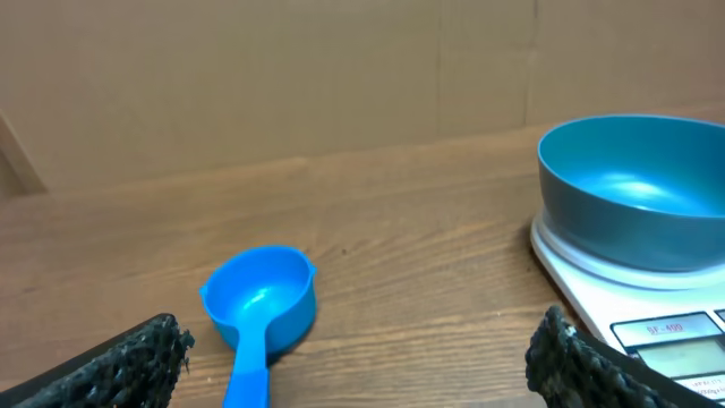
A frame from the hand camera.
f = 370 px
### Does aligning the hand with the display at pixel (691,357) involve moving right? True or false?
true

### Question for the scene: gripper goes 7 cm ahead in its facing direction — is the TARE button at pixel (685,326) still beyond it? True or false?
true

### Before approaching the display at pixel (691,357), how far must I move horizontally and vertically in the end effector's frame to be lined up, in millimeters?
206 mm right, 115 mm down

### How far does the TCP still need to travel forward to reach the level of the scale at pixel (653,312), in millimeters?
127 mm

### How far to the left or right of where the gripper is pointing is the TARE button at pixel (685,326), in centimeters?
21.7 cm right

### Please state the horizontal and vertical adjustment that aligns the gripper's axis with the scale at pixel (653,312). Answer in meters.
0.204 m right, 0.108 m down

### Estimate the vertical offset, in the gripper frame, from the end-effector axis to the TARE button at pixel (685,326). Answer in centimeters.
11.0 cm down

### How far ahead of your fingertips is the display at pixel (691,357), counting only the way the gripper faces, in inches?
3.7 in

